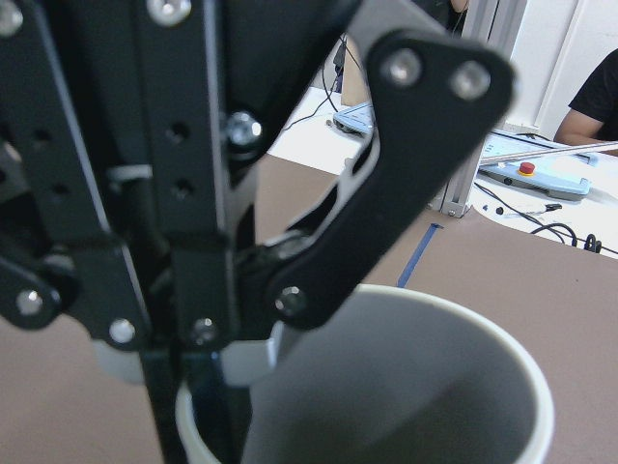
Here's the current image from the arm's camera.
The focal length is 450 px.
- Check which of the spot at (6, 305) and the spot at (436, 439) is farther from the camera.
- the spot at (436, 439)
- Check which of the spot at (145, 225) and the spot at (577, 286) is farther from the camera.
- the spot at (577, 286)
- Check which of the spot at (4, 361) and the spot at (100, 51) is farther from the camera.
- the spot at (4, 361)
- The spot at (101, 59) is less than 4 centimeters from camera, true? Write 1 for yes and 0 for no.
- 0
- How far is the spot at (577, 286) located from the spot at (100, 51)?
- approximately 59.9 centimeters
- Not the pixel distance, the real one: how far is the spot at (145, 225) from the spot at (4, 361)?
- approximately 41.3 centimeters
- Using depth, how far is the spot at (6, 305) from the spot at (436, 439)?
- approximately 13.1 centimeters
